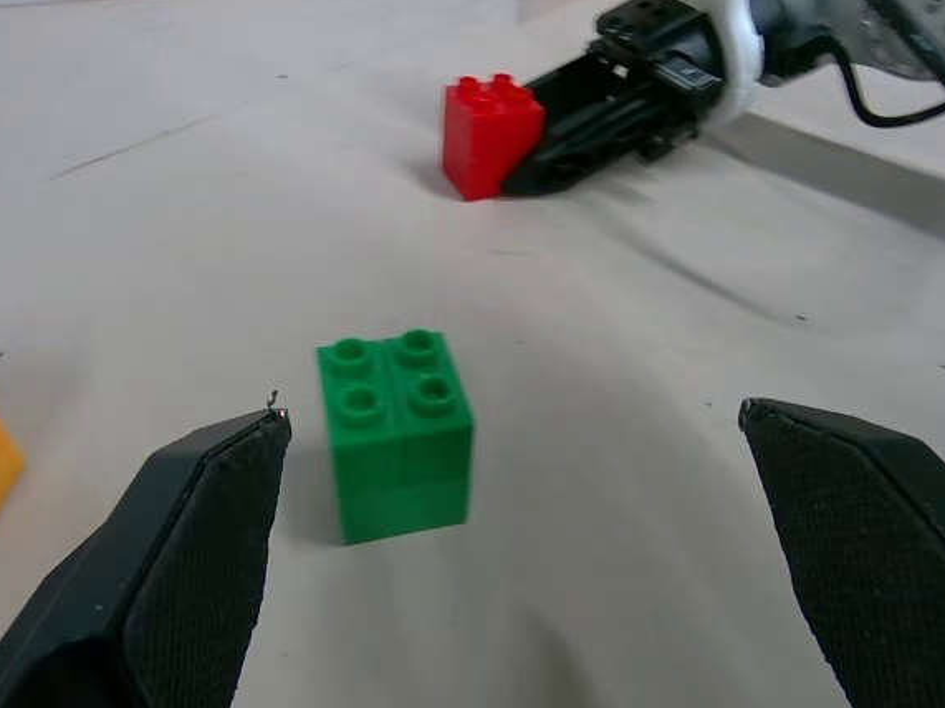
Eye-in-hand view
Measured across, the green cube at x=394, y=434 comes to 3.0 cm.
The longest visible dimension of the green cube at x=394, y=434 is 4.7 cm.
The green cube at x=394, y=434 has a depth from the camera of 13.5 cm.
